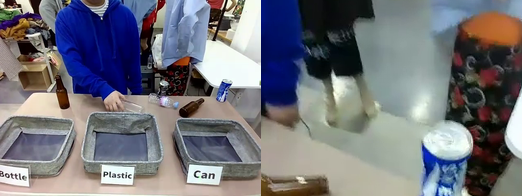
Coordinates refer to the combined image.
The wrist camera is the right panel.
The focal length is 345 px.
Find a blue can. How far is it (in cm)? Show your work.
Pixel: (445, 176)
Opposite edges: (421, 174), (464, 177)
Span in pixels = sqrt((464 - 421)^2 + (177 - 174)^2) = 43 px
Actual span: about 4.6 cm
Depth = focal length * actual span / span in pixels = 345 * 4.6 / 43 = 36.9 cm
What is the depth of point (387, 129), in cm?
193.1
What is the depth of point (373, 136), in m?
1.894
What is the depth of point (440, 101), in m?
2.130
